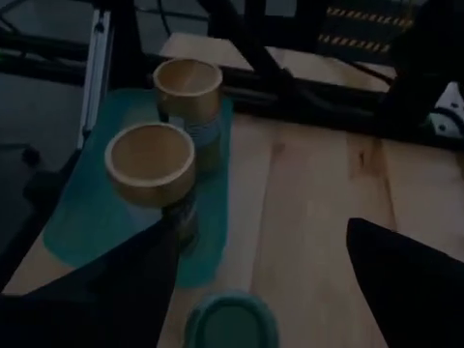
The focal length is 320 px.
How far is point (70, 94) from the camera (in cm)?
165.3
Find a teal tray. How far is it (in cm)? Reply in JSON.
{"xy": [94, 222], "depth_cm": 23.6}
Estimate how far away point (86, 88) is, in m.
0.34
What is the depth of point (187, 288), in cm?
26.6
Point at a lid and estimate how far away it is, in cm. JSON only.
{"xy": [231, 322], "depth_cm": 15.0}
